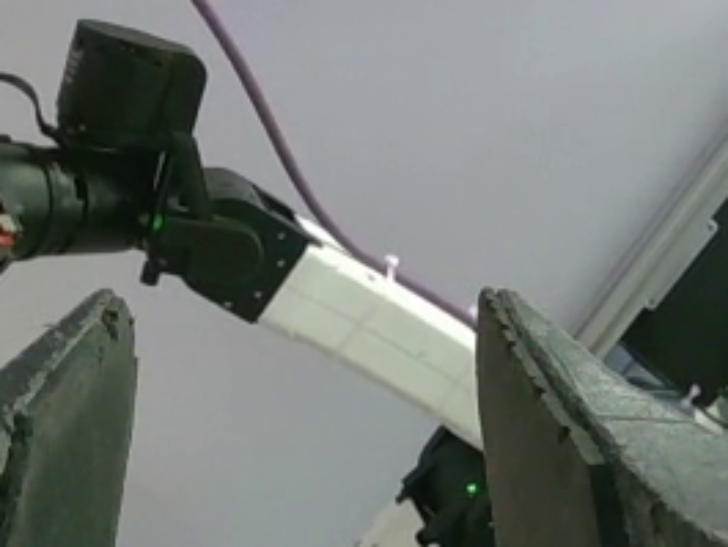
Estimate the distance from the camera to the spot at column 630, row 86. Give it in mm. 949
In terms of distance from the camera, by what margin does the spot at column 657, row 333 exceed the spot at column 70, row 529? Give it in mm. 1024
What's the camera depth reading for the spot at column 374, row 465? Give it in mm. 1030
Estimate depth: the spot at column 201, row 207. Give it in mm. 543
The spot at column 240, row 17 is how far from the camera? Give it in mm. 838
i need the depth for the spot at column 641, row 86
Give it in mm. 952
